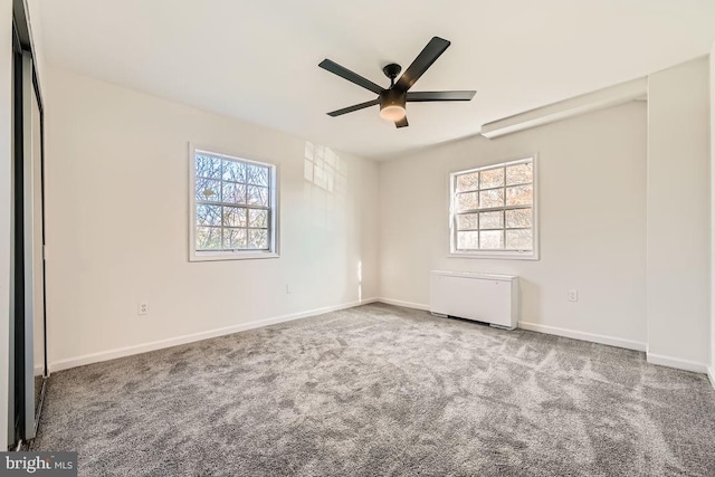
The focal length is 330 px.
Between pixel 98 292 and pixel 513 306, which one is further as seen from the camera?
pixel 513 306

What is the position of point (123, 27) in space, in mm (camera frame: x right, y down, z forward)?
(-1607, -1450, 2244)

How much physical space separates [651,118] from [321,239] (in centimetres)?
388

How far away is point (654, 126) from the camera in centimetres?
285

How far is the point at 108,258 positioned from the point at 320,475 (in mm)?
2746

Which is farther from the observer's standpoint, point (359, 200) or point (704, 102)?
point (359, 200)

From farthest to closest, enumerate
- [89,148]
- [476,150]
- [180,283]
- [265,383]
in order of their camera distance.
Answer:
[476,150] > [180,283] > [89,148] > [265,383]

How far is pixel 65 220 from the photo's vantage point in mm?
2787

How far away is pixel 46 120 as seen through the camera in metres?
2.70

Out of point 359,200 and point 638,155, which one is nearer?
point 638,155

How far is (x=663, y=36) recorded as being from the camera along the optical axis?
91.6 inches

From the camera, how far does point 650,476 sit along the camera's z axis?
4.91 ft

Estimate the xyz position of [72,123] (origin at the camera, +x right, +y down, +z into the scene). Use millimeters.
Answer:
(-2477, -999, 2836)

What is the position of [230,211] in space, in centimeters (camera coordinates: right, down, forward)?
(-154, -33, 397)

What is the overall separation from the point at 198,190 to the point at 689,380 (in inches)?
188

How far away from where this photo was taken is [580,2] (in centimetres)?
200

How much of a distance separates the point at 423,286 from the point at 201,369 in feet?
11.2

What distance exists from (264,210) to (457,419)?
330cm

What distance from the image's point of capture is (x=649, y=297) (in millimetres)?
2855

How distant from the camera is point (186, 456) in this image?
1639mm

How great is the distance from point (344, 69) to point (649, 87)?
2.72 m

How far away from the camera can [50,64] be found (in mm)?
2707

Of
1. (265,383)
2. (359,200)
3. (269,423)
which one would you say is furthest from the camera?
(359,200)
